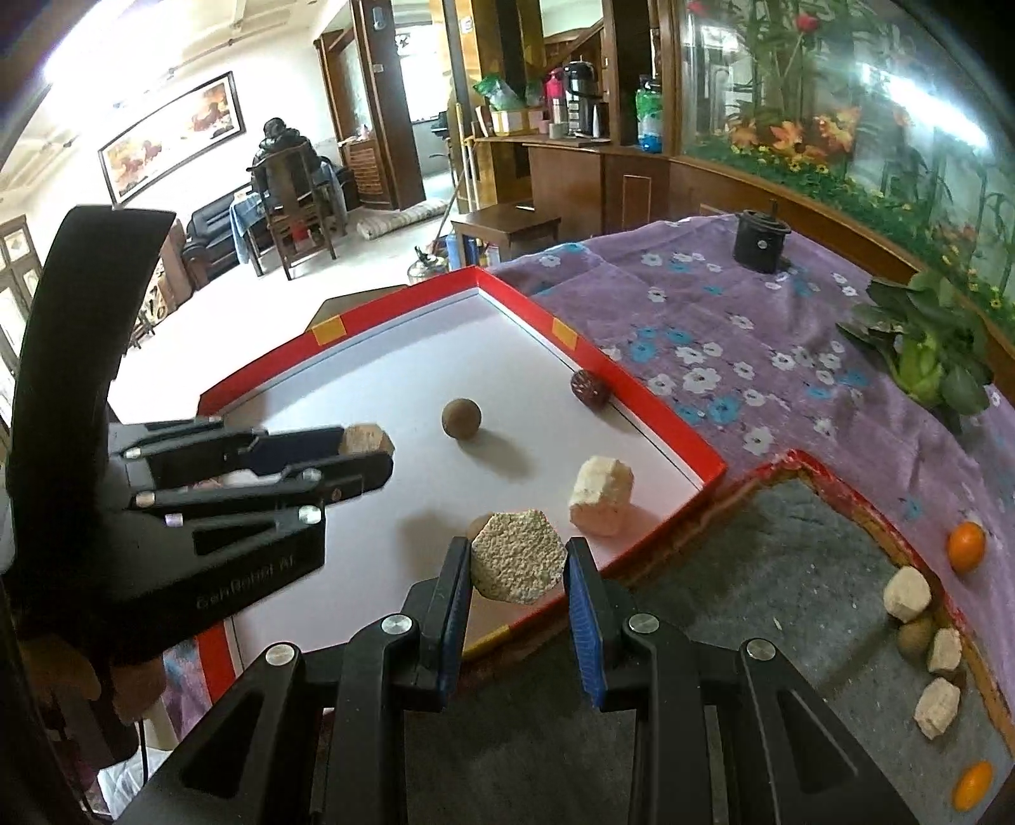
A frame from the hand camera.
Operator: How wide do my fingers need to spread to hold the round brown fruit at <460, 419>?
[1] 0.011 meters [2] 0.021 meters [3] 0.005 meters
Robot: 2
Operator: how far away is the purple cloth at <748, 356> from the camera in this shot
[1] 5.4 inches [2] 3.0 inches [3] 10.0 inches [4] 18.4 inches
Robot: 3
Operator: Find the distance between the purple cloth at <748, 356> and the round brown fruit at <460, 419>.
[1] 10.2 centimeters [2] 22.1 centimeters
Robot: 2
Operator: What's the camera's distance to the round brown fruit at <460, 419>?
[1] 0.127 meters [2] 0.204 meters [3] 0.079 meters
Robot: 2
